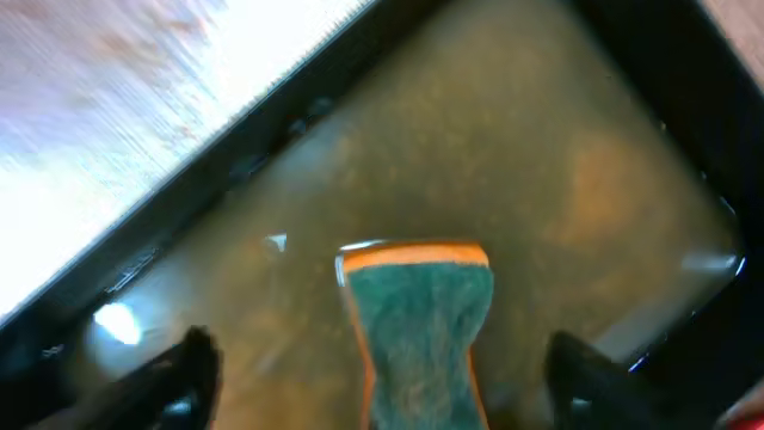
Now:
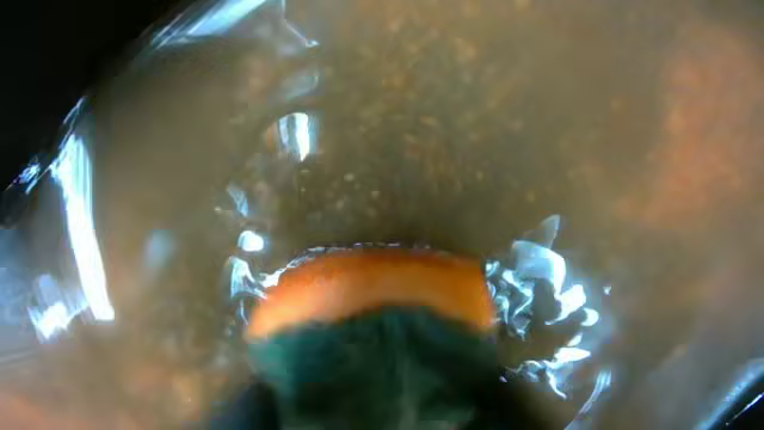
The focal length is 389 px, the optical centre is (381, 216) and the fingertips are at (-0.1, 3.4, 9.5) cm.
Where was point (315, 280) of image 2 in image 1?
[375, 254]
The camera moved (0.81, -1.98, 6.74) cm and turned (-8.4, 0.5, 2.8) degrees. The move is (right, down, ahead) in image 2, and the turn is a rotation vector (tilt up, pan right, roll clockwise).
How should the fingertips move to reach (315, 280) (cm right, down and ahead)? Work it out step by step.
Same point in image 1: (375, 254)
Lens distortion: small
Corrected for the turn = (375, 254) rotated by (8.4, -0.5, -2.8) degrees = (372, 197)
Shift in y = 197 - 280 = -83 px
Pixels from centre = 197 - 216 = -19 px
Depth = (focal length · move down - pixels from centre · move ahead) / shift = (389 · (-1.98) - (-19) · 6.74) / (-83) = (-770.22 - (-128.06)) / (-83) = -642.16 / (-83) = 7.7 cm
Right of the camera = (x - centre x) · depth / focal length = (315 - 381) · 7.7 / 389 = -1.3 cm
Down from the camera = (y - centre y) · depth / focal length = (280 - 216) · 7.7 / 389 = 1.3 cm
From the fingertips = (right, down, depth) - fingertips = (-1.3, 1.3, 7.7) - (-0.1, 3.4, 9.5) = (-1.2, -2.1, -1.8) cm
Would closing now pinch that exact spot? no
